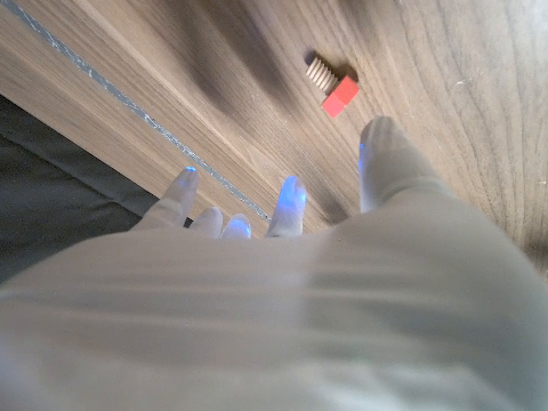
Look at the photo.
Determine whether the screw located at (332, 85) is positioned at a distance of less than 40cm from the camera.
Yes
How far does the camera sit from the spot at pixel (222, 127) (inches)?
Roughly 10in from the viewpoint.
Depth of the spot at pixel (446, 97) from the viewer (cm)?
I'd say 17cm.
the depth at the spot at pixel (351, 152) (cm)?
It's roughly 24cm from the lens.
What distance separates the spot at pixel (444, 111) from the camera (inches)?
Somewhere near 7in.
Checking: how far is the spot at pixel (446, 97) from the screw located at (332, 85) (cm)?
Roughly 7cm.
